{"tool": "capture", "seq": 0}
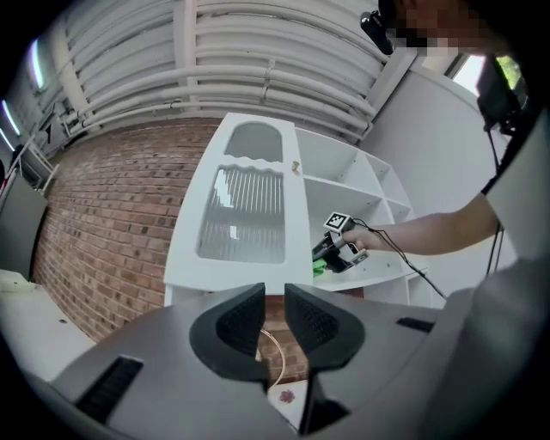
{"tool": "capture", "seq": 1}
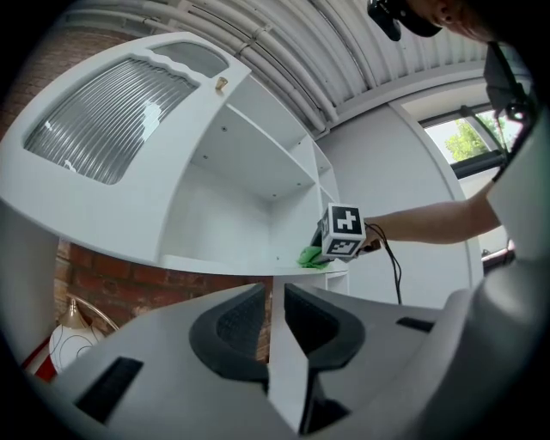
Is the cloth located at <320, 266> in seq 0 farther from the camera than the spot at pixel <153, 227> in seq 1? yes
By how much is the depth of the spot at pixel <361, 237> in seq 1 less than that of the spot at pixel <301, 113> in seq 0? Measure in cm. 77.5 cm
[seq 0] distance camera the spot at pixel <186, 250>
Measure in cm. 22.7 cm
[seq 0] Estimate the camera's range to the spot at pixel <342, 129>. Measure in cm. 103.4 cm
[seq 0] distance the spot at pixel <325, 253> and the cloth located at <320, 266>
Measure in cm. 4.5 cm
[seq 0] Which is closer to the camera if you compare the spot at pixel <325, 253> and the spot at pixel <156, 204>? the spot at pixel <325, 253>
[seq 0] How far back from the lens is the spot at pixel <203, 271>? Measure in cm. 21.9 cm
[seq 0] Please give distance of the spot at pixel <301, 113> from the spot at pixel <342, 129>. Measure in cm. 43.6 cm
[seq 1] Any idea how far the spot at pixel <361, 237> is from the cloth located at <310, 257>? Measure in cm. 18.4 cm
